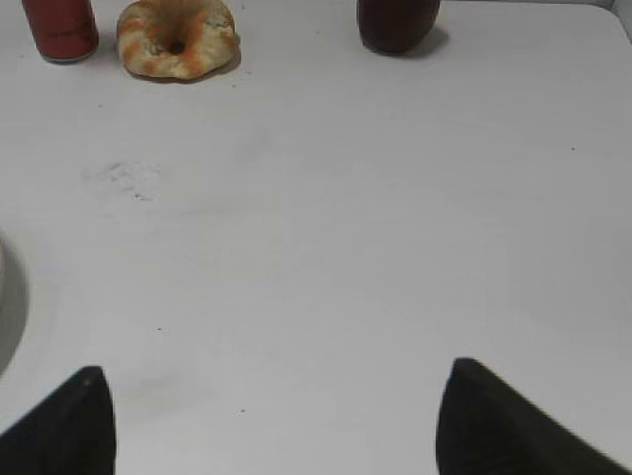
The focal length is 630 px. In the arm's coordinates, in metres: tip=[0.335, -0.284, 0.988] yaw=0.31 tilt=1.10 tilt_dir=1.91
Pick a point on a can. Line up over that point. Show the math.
Can: at (59, 25)
Going straight down, the gripper lands: below the picture
Offset right in the picture ≈ -0.162 m
Offset up in the picture ≈ 0.388 m
Picture right, in the arm's axes = (cos(yaw), sin(yaw)) = (cos(0.31), sin(0.31)) = (0.952, 0.305)
Picture up, in the arm's axes = (-sin(yaw), cos(yaw)) = (-0.305, 0.952)
Move = offset right × picture right + offset up × picture up = -0.162 × (0.952, 0.305) + 0.388 × (-0.305, 0.952) = (-0.273, 0.320) m
Goal = tip + move = (0.335, -0.284) + (-0.273, 0.320) = (0.062, 0.036) m
Length of the move = √((-0.273)² + 0.320²) = 0.421 m
Lined up to begin with (within 0.02 m)? 0.421 ≥ 0.02, so no
